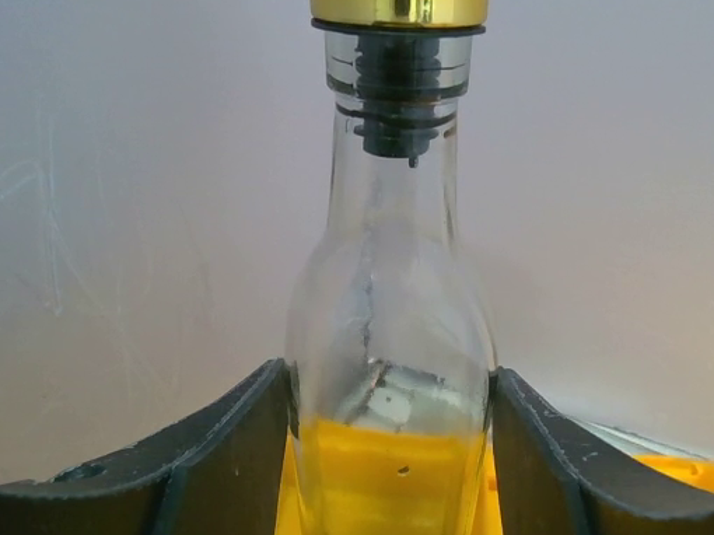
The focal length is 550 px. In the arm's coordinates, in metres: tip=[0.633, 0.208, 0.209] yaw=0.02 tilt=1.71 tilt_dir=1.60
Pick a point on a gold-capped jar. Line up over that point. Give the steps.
Gold-capped jar: at (389, 0)
Where the gripper would land: (396, 378)
Gap right in the image ≈ -0.007 m
Gap up in the image ≈ 0.014 m
Image right, in the arm's axes = (cos(yaw), sin(yaw)) = (cos(0.02), sin(0.02)) = (1.000, 0.020)
Image up, in the arm's axes = (-sin(yaw), cos(yaw)) = (-0.020, 1.000)
Move = gap right × image right + gap up × image up = -0.007 × (1.000, 0.020) + 0.014 × (-0.020, 1.000) = (-0.007, 0.014) m
Goal = tip + move = (0.633, 0.208) + (-0.007, 0.014) = (0.626, 0.222) m
Distance to move = √((-0.007)² + 0.014²) = 0.016 m
Lined up before moving (within 0.02 m)? 0.016 < 0.02, so yes
